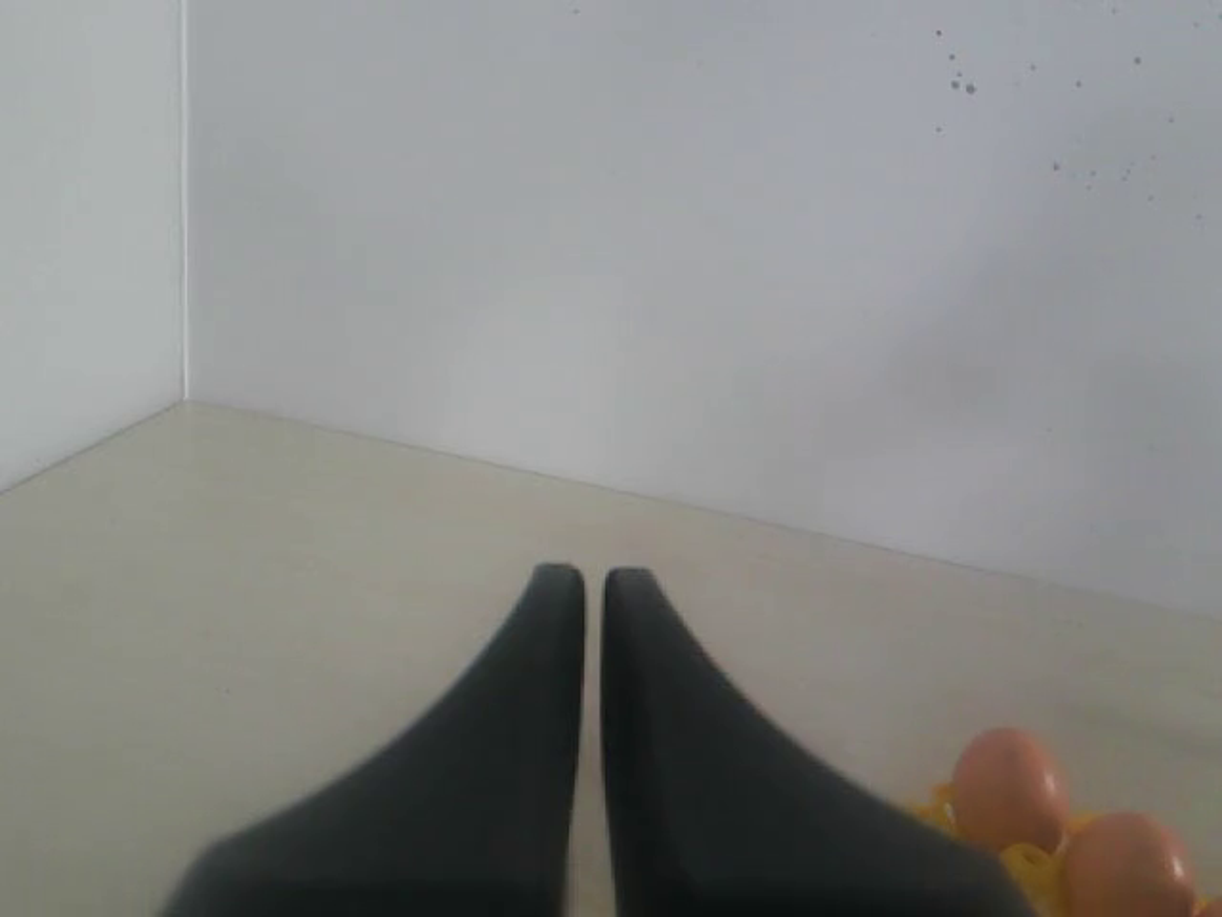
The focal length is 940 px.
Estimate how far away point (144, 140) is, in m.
0.671
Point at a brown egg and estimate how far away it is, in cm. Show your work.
Pixel: (1007, 788)
Opposite edges: (1009, 728), (1009, 845)
Size in the image = 845 - 728 = 117 px
Actual size: about 4.5 cm
Depth = focal length * actual size / size in the image = 940 * 4.5 / 117 = 36.2 cm
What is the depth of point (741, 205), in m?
0.629
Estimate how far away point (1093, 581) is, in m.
0.671
